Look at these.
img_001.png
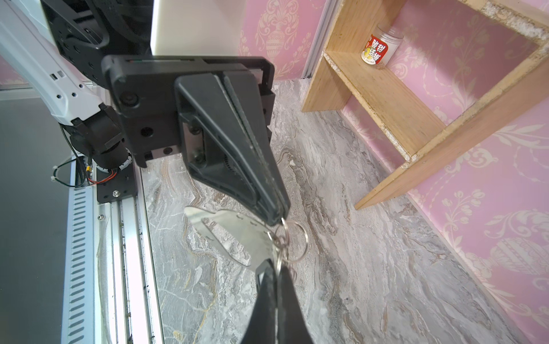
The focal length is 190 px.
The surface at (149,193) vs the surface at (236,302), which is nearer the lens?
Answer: The surface at (236,302) sits closer.
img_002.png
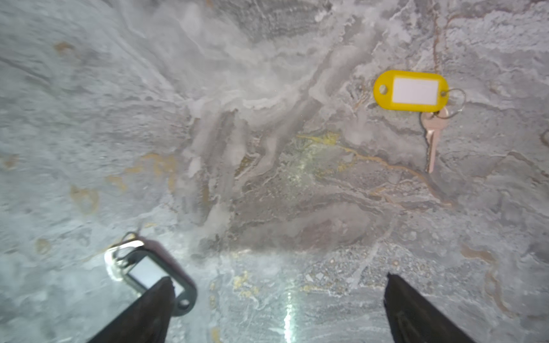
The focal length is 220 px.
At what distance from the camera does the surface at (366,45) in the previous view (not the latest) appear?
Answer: Estimated at 57.2 cm.
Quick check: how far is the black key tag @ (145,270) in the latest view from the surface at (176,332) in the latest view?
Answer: It comes to 4.3 cm.
